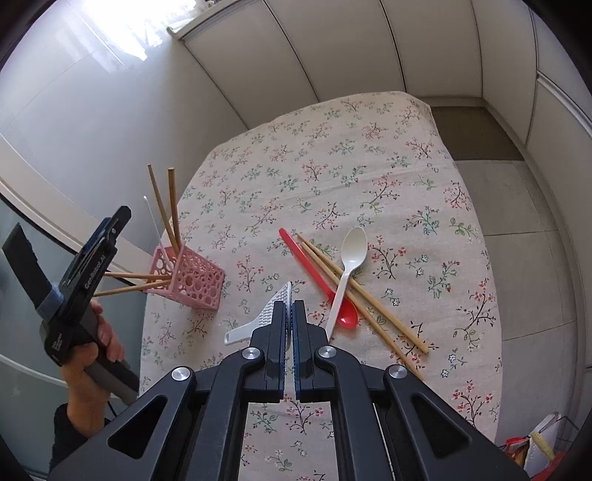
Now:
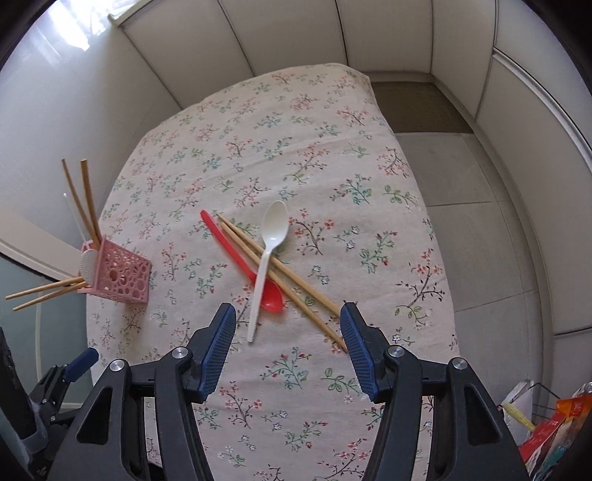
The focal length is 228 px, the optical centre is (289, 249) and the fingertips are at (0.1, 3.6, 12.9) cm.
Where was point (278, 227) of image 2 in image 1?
[357, 251]
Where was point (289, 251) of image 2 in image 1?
[365, 274]
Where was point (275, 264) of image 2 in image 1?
[353, 285]
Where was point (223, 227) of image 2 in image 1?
[303, 247]
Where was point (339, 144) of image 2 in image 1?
[409, 175]
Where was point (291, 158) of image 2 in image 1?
[366, 186]
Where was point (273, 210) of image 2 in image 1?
[352, 235]
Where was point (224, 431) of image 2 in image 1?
[278, 436]
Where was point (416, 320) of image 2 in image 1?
[470, 343]
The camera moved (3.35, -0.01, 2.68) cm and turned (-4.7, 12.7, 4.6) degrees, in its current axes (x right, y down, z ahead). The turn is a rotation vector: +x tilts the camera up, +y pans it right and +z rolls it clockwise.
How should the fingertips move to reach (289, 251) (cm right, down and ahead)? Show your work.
In image 1: (365, 274)
Lens distortion: too large to triangulate
Estimated depth ≈ 25.7 cm
Right of the camera = (x − centre x) × depth ÷ focal length = (289 − 289) × 25.7 ÷ 228 = 0.0 cm
Down from the camera = (y − centre y) × depth ÷ focal length = (251 − 249) × 25.7 ÷ 228 = 0.2 cm
From the fingertips = (right, down, depth) − fingertips = (0.0, 0.2, 25.7) − (0.1, 3.6, 12.9) = (-0.1, -3.4, 12.8) cm
If I closed now, would that point be between the fingertips? no
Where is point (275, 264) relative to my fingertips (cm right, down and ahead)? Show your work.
In image 1: (353, 285)
Lens distortion: too large to triangulate
Estimated depth ≈ 25.0 cm
Right of the camera = (x − centre x) × depth ÷ focal length = (275 − 289) × 25.0 ÷ 228 = -1.5 cm
Down from the camera = (y − centre y) × depth ÷ focal length = (264 − 249) × 25.0 ÷ 228 = 1.6 cm
From the fingertips = (right, down, depth) − fingertips = (-1.5, 1.6, 25.0) − (0.1, 3.6, 12.9) = (-1.6, -2.0, 12.1) cm
If I closed now, would that point be between the fingertips? no
